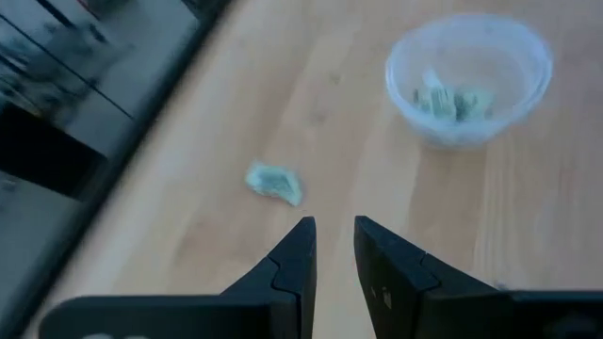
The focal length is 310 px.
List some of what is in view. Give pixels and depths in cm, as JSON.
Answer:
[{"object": "sachet", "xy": [274, 182], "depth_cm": 27.6}]

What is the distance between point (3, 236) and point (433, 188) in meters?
2.277

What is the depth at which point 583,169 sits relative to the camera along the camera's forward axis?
211 millimetres

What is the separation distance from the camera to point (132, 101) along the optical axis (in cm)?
195.3

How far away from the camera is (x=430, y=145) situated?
0.252 m

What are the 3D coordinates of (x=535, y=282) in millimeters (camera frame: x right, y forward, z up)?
(145, 189, -68)

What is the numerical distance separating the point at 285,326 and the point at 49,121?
2.726 m

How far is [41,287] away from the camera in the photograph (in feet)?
0.932

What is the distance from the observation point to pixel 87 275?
291 millimetres

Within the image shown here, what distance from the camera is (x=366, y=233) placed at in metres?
0.089

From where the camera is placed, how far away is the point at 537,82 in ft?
0.643

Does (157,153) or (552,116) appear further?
(157,153)

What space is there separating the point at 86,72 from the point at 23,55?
545 millimetres

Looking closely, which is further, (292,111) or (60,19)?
(60,19)

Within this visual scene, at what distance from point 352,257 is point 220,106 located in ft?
0.748

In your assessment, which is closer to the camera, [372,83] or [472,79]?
[472,79]

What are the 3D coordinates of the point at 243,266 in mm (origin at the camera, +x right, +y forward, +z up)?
(-50, 250, -77)

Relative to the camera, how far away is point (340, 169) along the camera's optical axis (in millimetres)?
267
